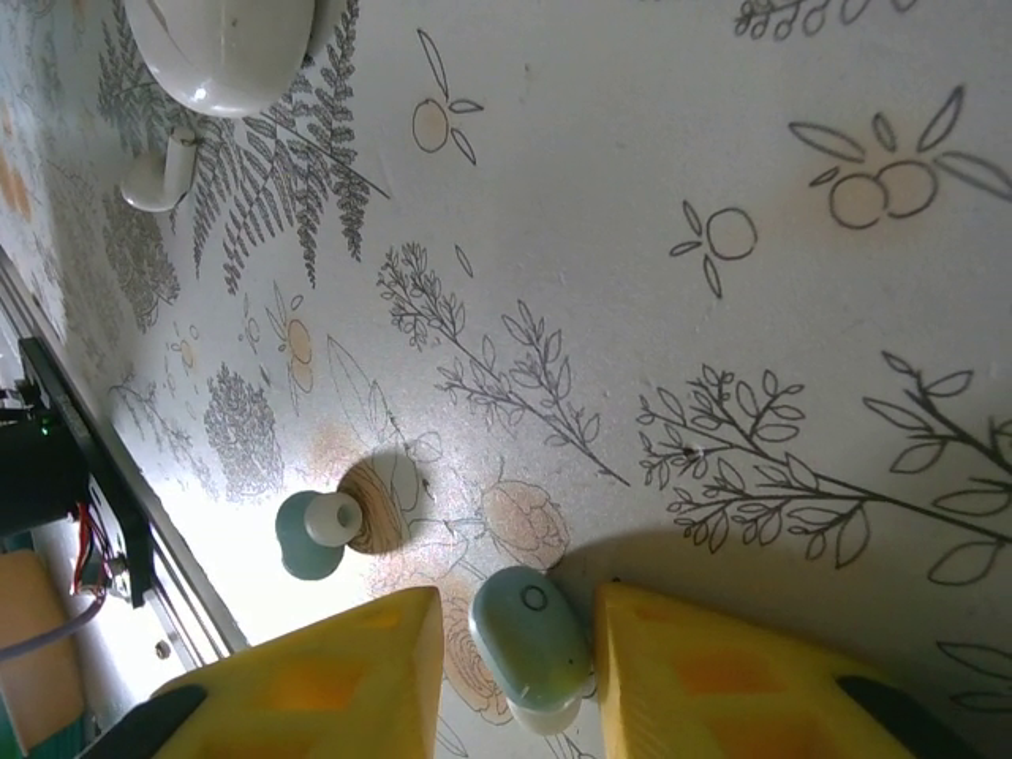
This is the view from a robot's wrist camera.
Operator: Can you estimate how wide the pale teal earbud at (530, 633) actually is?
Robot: ~0.6in.
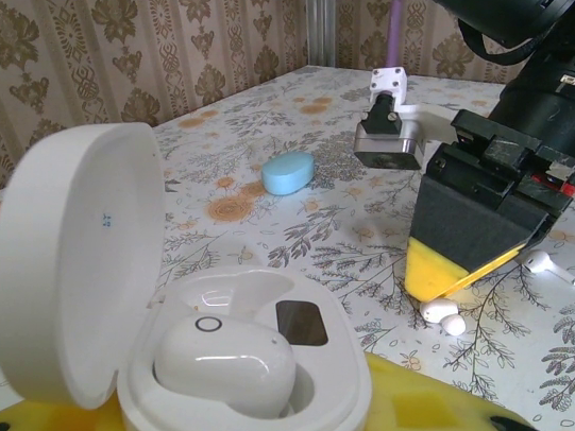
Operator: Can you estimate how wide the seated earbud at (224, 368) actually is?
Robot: ~0.5in.
